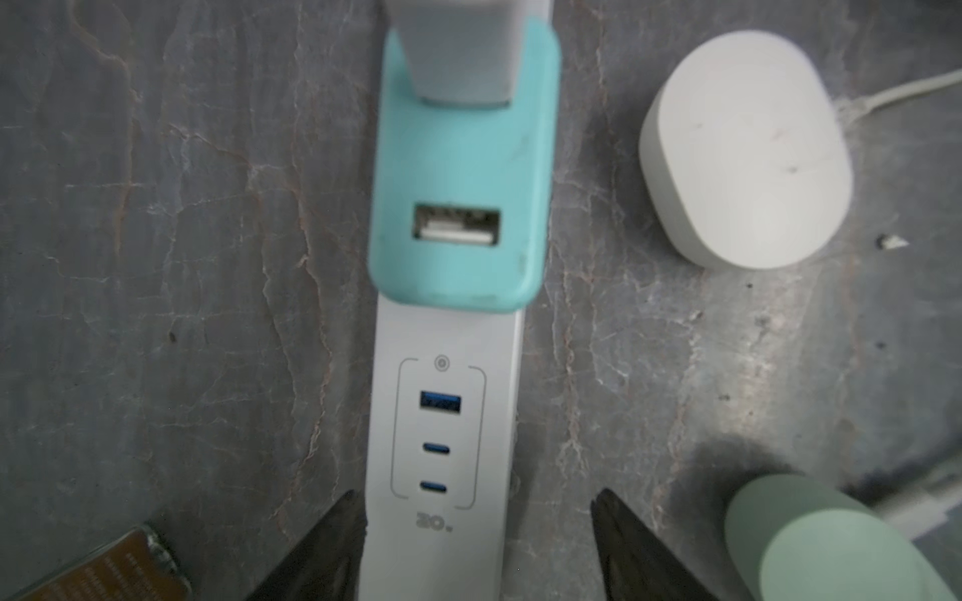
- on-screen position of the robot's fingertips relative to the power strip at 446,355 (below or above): below
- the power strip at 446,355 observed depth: 9.6 cm
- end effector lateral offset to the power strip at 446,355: left: 0.9 cm
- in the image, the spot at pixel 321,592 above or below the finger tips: below
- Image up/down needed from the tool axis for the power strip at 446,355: up
